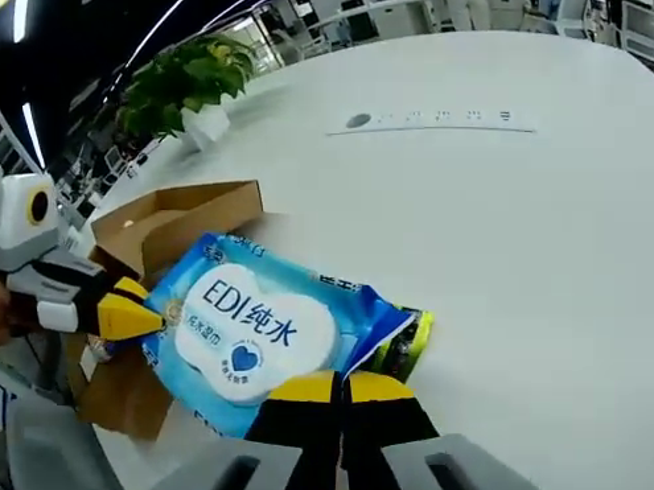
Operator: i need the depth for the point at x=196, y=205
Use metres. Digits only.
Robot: 0.383
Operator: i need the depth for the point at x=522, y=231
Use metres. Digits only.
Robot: 0.181
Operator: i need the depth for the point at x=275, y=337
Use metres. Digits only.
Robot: 0.137
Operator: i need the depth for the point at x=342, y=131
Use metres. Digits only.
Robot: 0.384
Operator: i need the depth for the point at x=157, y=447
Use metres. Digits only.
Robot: 0.188
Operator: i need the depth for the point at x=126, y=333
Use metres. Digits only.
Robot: 0.143
